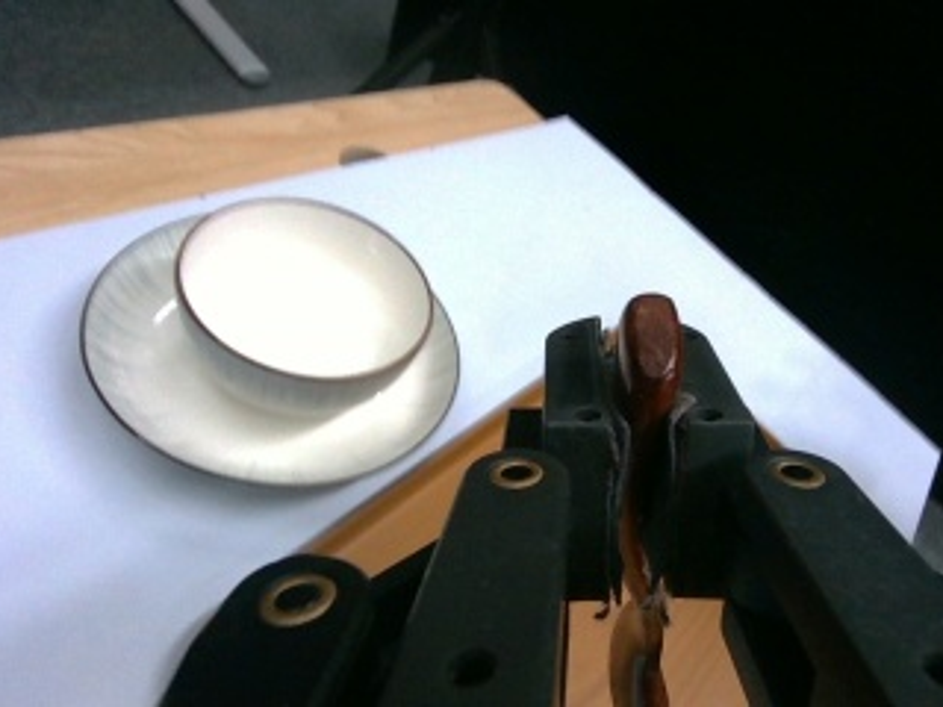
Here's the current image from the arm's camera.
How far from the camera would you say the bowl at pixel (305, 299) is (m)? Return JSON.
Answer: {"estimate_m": 0.329}
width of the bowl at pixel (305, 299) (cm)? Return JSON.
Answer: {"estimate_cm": 11.2}
